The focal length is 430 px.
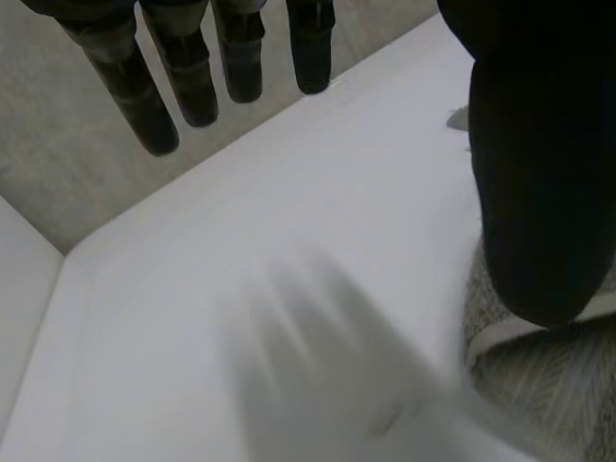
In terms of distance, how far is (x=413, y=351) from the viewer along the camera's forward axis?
219 mm

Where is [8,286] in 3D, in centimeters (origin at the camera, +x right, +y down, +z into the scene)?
(-33.5, 6.2, 48.5)

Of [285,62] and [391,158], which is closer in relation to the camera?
[391,158]

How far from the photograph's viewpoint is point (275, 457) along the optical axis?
0.694 feet

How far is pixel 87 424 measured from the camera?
304 mm

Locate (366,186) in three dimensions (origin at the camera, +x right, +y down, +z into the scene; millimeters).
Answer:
(51, -39, 374)

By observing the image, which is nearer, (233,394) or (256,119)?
(233,394)

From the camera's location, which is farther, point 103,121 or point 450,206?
point 103,121

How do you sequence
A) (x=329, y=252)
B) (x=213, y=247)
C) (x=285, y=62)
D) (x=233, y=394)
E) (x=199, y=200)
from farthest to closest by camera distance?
(x=285, y=62) → (x=199, y=200) → (x=213, y=247) → (x=329, y=252) → (x=233, y=394)

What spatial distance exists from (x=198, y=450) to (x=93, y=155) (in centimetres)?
52.7

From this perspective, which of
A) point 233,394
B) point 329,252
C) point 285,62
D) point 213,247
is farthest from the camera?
point 285,62

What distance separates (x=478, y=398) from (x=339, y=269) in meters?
0.137

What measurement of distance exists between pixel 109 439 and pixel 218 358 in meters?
0.087

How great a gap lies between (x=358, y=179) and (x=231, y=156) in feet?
0.985

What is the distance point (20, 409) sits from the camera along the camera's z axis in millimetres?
369

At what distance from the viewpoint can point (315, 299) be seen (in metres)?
0.288

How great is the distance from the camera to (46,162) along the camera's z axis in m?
0.621

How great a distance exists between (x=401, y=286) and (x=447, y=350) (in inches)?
2.22

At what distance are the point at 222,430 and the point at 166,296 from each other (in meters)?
0.179

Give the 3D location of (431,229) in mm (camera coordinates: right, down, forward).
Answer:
(83, -1, 285)

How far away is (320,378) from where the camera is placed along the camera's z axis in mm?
235

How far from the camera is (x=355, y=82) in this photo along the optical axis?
2.083ft

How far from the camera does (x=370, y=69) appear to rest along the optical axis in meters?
0.655
